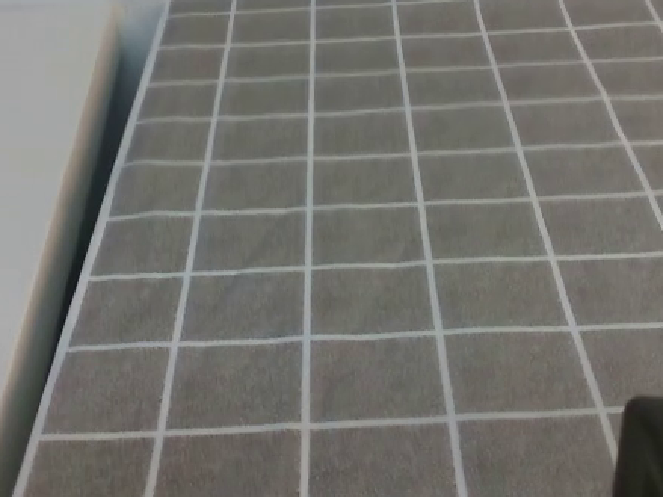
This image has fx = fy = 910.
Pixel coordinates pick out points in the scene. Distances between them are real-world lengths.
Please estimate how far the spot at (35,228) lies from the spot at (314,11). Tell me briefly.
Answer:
Looks like 24.5 cm.
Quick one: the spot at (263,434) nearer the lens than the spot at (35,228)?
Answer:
yes
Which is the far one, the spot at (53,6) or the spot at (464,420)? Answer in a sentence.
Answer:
I'd go with the spot at (53,6).
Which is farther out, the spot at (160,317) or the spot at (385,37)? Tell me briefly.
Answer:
Looks like the spot at (385,37).
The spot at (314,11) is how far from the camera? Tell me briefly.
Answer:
About 57.2 cm from the camera.
